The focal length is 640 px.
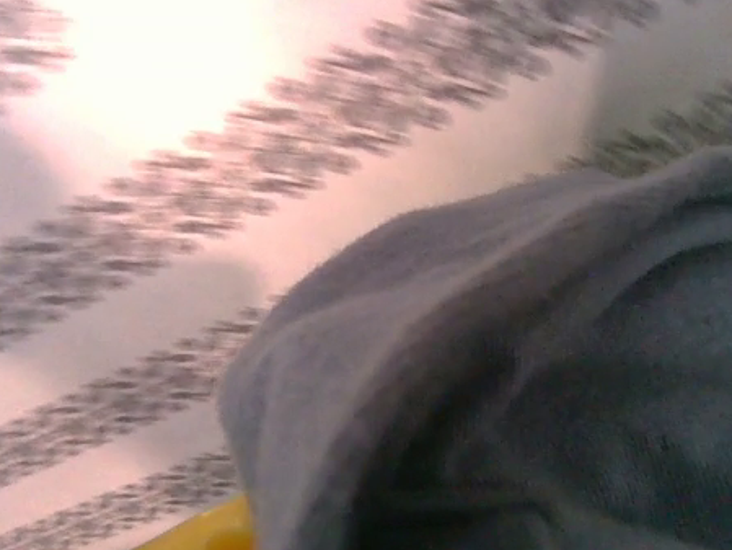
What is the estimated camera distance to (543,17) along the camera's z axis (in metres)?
0.331

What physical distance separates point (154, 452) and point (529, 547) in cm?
56.6

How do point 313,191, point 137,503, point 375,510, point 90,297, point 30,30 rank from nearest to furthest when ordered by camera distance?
point 375,510 → point 30,30 → point 313,191 → point 90,297 → point 137,503

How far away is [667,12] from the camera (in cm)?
33.4

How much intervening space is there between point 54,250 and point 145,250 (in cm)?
5.8

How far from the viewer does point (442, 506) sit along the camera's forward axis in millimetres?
77

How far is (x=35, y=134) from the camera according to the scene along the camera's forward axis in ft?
1.153

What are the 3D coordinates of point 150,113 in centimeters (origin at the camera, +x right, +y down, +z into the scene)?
(-11.9, -8.9, 35.0)

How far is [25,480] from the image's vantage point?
59.1cm

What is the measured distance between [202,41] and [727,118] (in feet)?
1.009

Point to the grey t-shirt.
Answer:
(599, 431)

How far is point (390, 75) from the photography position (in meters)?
0.347

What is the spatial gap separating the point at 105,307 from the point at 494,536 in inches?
16.85

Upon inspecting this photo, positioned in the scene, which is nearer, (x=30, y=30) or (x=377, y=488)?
(x=377, y=488)

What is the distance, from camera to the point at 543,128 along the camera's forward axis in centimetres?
37.7

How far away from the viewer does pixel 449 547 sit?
0.070 metres

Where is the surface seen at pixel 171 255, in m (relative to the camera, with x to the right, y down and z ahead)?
(-0.128, -0.013, 0.422)

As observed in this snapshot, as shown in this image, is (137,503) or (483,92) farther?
(137,503)
